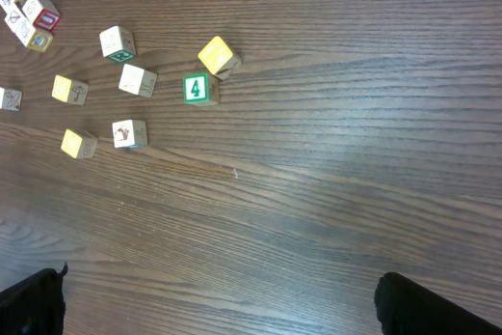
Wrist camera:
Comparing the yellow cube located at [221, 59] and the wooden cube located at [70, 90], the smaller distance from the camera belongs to the yellow cube.
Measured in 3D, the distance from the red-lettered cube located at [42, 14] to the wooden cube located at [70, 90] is 5 inches.
